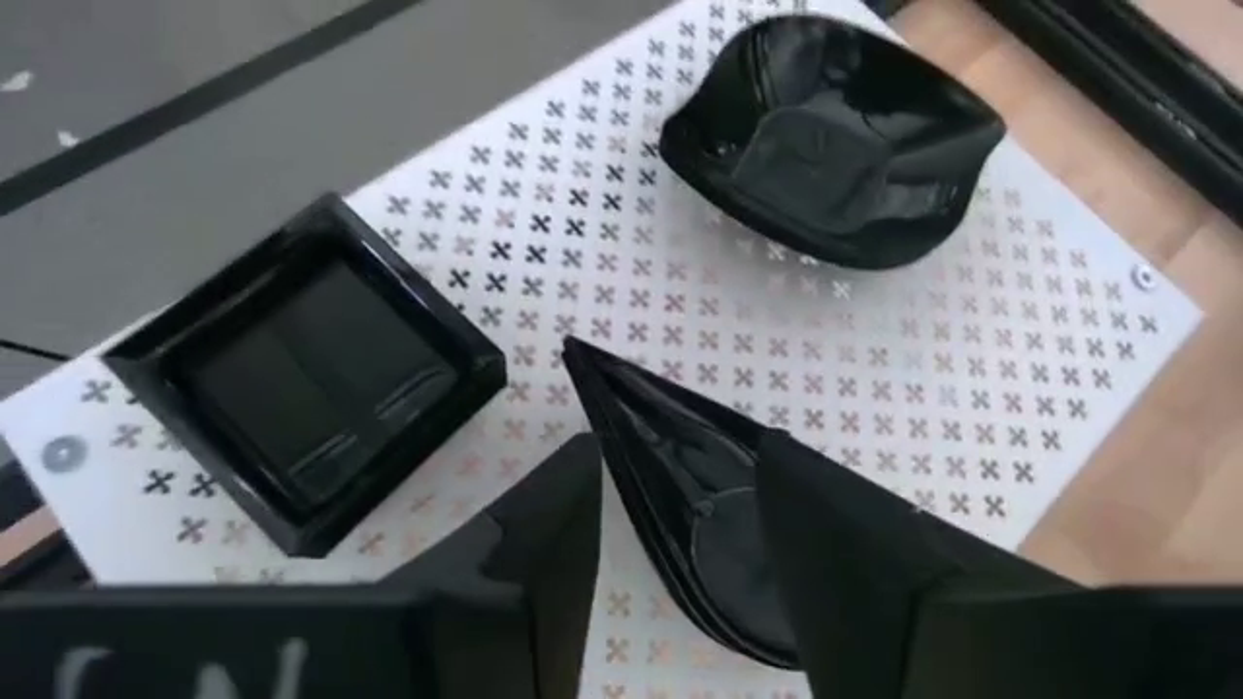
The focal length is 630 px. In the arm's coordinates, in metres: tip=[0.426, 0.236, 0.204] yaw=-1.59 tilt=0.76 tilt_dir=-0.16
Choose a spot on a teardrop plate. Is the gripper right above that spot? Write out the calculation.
Teardrop plate: pixel (692, 505)
Where the gripper would land: (650, 502)
Offset right in the image ≈ 0.009 m
Offset up in the image ≈ -0.001 m
Image right, in the arm's axes = (cos(yaw), sin(yaw)) = (cos(-1.59), sin(-1.59)) = (-0.019, -1.000)
Image up, in the arm's axes = (-sin(yaw), cos(yaw)) = (1.000, -0.019)
Move = offset right × image right + offset up × image up = 0.009 × (-0.019, -1.000) + (-0.001) × (1.000, -0.019) = (-0.001, -0.009) m
Goal = tip + move = (0.426, 0.236) + (-0.001, -0.009) = (0.425, 0.227) m
Distance to move = √((-0.001)² + (-0.009)²) = 0.009 m
Lined up (within 0.02 m)? 0.009 < 0.02, so yes
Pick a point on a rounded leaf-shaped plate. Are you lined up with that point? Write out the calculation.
Rounded leaf-shaped plate: pixel (836, 127)
Where the gripper would land: (650, 502)
Offset right in the image ≈ 0.062 m
Offset up in the image ≈ 0.119 m
Image right, in the arm's axes = (cos(yaw), sin(yaw)) = (cos(-1.59), sin(-1.59)) = (-0.019, -1.000)
Image up, in the arm's axes = (-sin(yaw), cos(yaw)) = (1.000, -0.019)
Move = offset right × image right + offset up × image up = 0.062 × (-0.019, -1.000) + 0.119 × (1.000, -0.019) = (0.118, -0.064) m
Goal = tip + move = (0.426, 0.236) + (0.118, -0.064) = (0.544, 0.172) m
Distance to move = √(0.118² + (-0.064)²) = 0.134 m
Lined up (within 0.02 m)? 0.134 ≥ 0.02, so no
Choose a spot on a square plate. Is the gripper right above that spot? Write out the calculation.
Square plate: pixel (311, 379)
Where the gripper would land: (650, 502)
Offset right in the image ≈ -0.082 m
Offset up in the image ≈ 0.029 m
Image right, in the arm's axes = (cos(yaw), sin(yaw)) = (cos(-1.59), sin(-1.59)) = (-0.019, -1.000)
Image up, in the arm's axes = (-sin(yaw), cos(yaw)) = (1.000, -0.019)
Move = offset right × image right + offset up × image up = -0.082 × (-0.019, -1.000) + 0.029 × (1.000, -0.019) = (0.031, 0.081) m
Goal = tip + move = (0.426, 0.236) + (0.031, 0.081) = (0.457, 0.317) m
Distance to move = √(0.031² + 0.081²) = 0.087 m
Lined up (within 0.02 m)? 0.087 ≥ 0.02, so no
